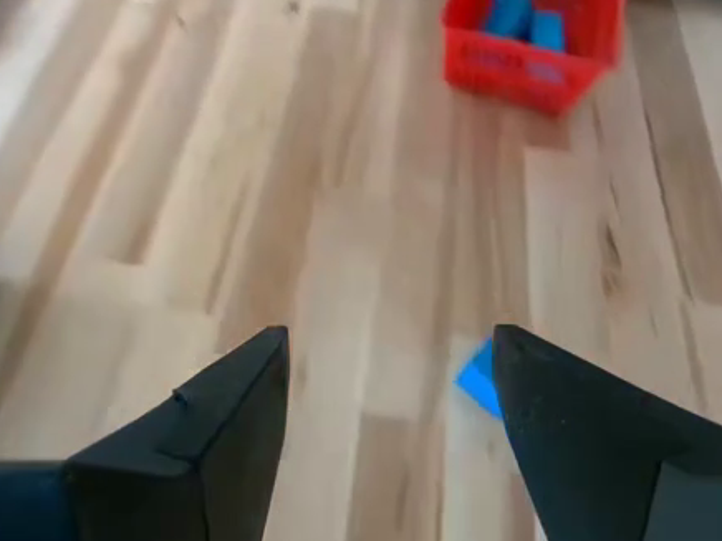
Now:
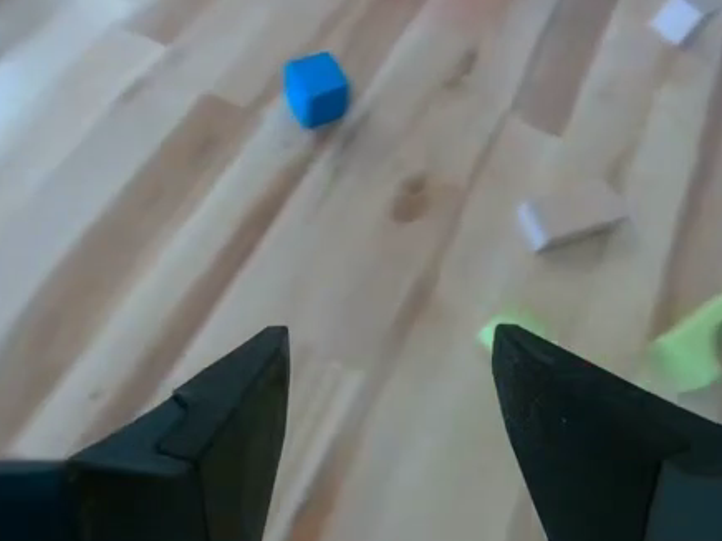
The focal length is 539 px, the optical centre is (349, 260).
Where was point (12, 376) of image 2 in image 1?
out of view
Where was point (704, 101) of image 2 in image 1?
out of view
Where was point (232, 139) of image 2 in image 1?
[426, 469]
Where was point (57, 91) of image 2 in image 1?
hidden
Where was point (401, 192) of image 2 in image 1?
hidden
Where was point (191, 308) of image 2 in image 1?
out of view
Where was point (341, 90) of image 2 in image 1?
hidden
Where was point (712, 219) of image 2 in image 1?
out of view
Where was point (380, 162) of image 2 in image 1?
hidden
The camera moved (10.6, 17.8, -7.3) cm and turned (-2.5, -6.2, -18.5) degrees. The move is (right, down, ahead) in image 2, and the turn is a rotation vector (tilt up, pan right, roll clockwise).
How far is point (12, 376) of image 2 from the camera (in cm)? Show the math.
In image 1: out of view, so can't triangulate
Depth by eye ≈ 26.4 cm
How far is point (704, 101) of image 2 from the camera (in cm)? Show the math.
In image 1: out of view, so can't triangulate
Depth by eye ≈ 39.2 cm
